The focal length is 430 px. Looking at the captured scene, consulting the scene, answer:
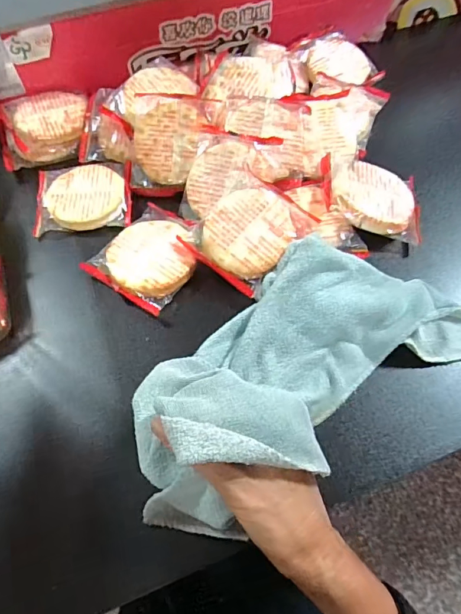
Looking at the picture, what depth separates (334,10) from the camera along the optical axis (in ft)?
1.783

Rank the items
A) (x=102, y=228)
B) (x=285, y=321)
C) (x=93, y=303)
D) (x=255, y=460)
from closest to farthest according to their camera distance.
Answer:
(x=255, y=460) → (x=285, y=321) → (x=93, y=303) → (x=102, y=228)

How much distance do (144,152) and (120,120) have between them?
0.182 feet

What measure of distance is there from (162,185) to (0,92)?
22.5cm

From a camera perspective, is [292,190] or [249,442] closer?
[249,442]

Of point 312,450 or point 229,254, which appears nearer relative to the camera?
point 312,450

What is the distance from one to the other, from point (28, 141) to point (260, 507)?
426 millimetres

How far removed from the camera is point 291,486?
9.88 inches

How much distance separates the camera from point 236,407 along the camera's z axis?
0.259 m

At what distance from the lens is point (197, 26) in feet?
1.637

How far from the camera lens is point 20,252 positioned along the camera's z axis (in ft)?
1.384

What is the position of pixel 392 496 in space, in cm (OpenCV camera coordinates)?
(36.9, 43.2, 98.4)

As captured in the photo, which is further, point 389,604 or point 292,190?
point 292,190

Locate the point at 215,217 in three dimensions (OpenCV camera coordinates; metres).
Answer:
(-0.013, -0.080, 0.385)

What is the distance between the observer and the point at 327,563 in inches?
9.63

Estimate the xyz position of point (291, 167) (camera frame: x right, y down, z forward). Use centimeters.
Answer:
(6.0, -13.6, 42.1)

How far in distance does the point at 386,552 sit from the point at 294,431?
2.803 feet

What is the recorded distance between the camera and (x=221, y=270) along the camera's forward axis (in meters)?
0.378

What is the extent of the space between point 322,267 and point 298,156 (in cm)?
13.7

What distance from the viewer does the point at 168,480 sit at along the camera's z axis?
270mm

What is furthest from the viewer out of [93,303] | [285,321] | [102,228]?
[102,228]

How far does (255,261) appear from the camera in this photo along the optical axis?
375 millimetres

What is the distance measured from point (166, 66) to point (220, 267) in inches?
10.16
